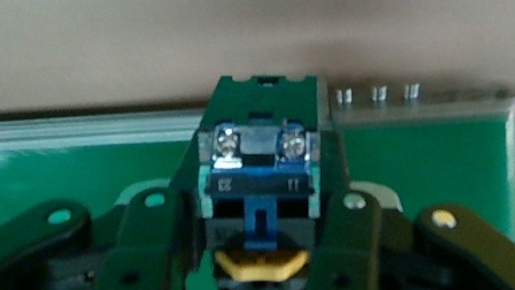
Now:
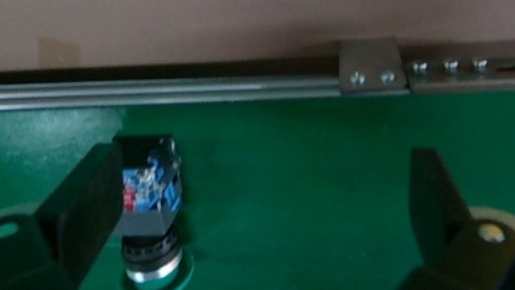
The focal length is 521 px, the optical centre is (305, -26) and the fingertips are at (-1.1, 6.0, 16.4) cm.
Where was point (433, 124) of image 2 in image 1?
[362, 160]
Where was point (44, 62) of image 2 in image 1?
out of view
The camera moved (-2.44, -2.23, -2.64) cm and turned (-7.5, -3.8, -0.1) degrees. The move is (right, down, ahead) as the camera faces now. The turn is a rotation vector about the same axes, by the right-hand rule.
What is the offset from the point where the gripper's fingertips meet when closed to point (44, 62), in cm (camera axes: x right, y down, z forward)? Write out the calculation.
Match in image 1: out of view, so can't triangulate
Depth by eye ≈ 34.6 cm
Right of the camera = (x - centre x) * depth / focal length = (44 - 305) * 34.6 / 521 = -17.3 cm
Down from the camera = (y - centre y) * depth / focal length = (62 - (-26)) * 34.6 / 521 = 5.8 cm
From the fingertips = (right, down, depth) - fingertips = (-17.3, 5.8, 34.6) - (-1.1, 6.0, 16.4) = (-16.2, -0.2, 18.2) cm
Would closing now pinch that exact spot? no
